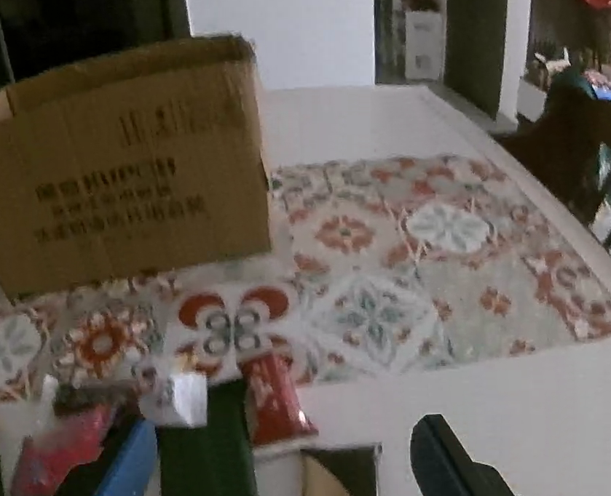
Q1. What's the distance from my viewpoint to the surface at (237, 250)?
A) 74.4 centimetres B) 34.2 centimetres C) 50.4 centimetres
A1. B

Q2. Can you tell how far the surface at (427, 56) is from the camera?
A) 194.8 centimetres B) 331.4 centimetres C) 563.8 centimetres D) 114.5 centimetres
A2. B

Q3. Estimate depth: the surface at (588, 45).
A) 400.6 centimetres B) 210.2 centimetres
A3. B

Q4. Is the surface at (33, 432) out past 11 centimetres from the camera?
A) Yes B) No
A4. A

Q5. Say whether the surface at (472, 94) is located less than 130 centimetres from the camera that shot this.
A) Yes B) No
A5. B

